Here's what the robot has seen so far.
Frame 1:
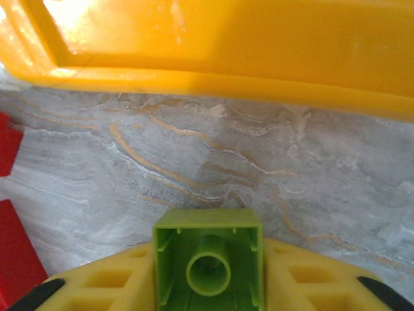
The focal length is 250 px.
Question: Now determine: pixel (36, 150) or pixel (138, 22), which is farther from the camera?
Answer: pixel (36, 150)

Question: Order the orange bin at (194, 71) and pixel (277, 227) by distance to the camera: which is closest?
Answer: the orange bin at (194, 71)

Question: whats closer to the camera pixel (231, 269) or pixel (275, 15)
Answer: pixel (275, 15)

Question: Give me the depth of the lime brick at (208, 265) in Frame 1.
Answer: around 86 mm

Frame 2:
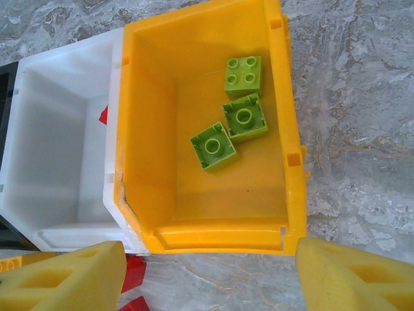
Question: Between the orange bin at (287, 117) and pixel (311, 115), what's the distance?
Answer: around 85 mm

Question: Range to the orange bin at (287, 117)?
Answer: around 144 mm

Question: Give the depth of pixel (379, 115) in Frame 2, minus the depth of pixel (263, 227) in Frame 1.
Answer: 104 mm

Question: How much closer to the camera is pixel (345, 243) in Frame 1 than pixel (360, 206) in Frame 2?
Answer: 97 mm

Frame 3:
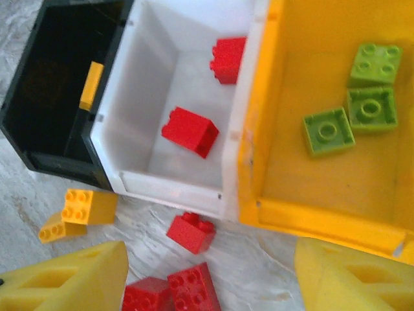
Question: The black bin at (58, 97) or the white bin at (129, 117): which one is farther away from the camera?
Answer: the black bin

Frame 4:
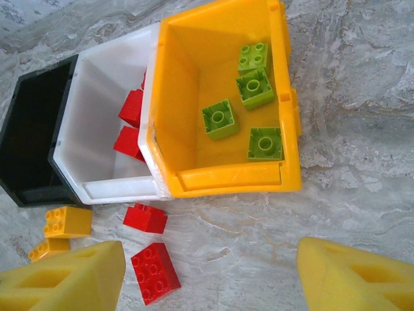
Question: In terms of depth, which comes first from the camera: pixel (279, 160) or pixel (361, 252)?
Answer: pixel (361, 252)

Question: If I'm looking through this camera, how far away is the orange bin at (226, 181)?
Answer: around 221 mm

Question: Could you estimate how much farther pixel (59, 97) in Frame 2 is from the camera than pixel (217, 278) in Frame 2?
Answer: around 53 mm

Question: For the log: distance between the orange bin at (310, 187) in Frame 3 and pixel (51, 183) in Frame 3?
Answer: around 294 mm

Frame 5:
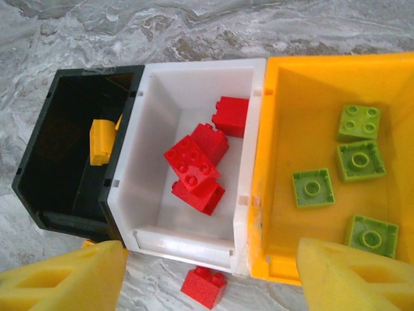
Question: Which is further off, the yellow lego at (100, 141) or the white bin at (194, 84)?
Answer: the yellow lego

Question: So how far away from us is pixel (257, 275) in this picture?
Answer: around 202 mm

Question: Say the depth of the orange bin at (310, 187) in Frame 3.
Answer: around 212 mm

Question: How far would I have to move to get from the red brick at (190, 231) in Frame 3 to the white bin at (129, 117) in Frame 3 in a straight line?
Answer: around 114 mm

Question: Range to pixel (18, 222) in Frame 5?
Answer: around 339 mm

